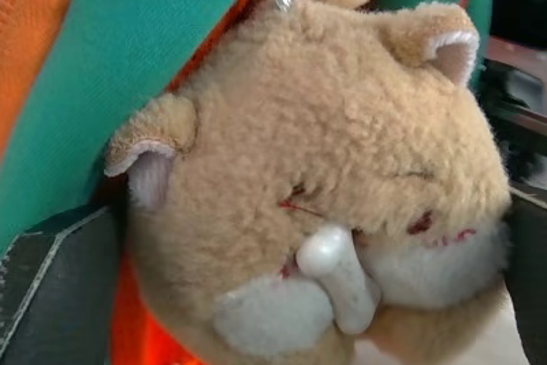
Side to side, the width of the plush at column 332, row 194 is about 7 cm.
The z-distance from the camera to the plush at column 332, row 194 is 9 cm.
